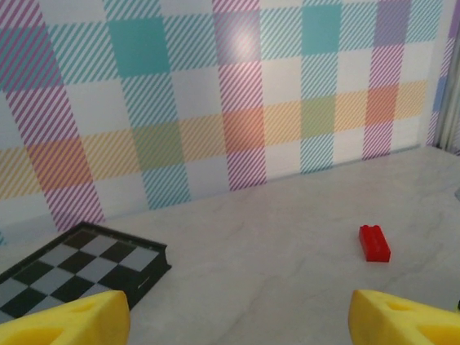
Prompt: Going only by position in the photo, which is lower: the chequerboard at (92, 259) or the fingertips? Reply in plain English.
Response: In the photo, the fingertips appear lower than the chequerboard at (92, 259).

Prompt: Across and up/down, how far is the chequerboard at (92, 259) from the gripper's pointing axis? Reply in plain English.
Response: To line the gripper up with the chequerboard at (92, 259) in its own frame, it should move 203 mm left and 218 mm down.

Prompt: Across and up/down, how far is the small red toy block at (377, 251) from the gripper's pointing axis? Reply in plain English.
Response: In gripper coordinates, pointing the fingers straight at the small red toy block at (377, 251) calls for a shift of 203 mm right and 212 mm down.

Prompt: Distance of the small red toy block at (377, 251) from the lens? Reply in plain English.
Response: The distance between the lens and the small red toy block at (377, 251) is 458 mm.

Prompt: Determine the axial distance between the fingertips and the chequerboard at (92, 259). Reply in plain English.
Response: Along the gripper's pointing direction, the chequerboard at (92, 259) lies ahead of the fingertips by 292 mm.

